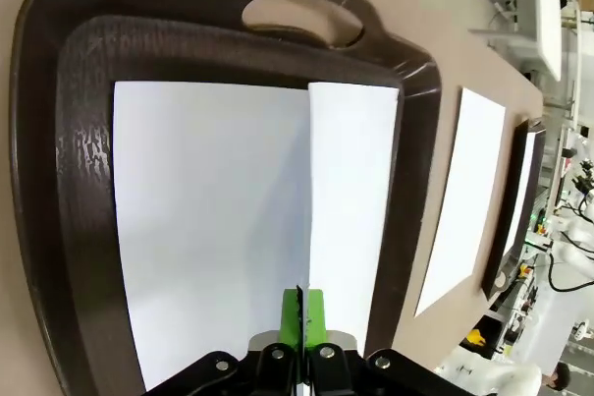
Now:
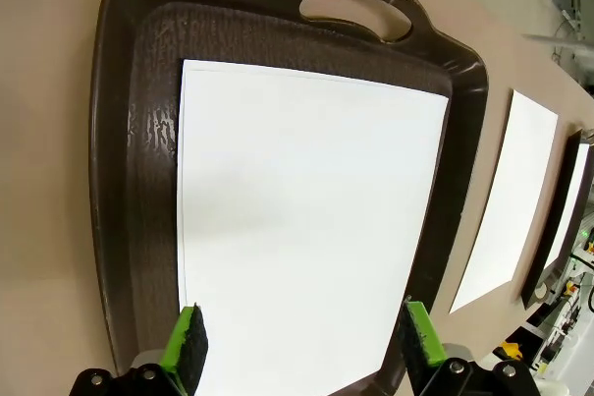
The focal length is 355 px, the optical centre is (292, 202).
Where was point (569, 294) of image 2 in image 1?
[524, 276]
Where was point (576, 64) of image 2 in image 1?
[511, 54]
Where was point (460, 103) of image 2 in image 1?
[413, 106]
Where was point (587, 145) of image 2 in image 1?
[534, 134]
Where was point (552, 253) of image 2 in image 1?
[508, 242]
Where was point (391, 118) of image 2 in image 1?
[344, 128]
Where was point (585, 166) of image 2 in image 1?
[533, 154]
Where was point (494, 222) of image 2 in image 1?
[450, 221]
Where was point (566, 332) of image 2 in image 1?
[525, 313]
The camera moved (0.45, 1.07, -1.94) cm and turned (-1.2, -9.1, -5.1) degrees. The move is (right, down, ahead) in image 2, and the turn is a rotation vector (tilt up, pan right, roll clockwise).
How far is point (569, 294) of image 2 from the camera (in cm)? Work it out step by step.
Match in image 1: (524, 276)
Lens distortion: too large to triangulate
Depth by eye ≈ 190.4 cm
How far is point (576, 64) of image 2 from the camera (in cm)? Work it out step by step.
Match in image 1: (511, 54)
Lens distortion: too large to triangulate
Depth by eye ≈ 268.6 cm
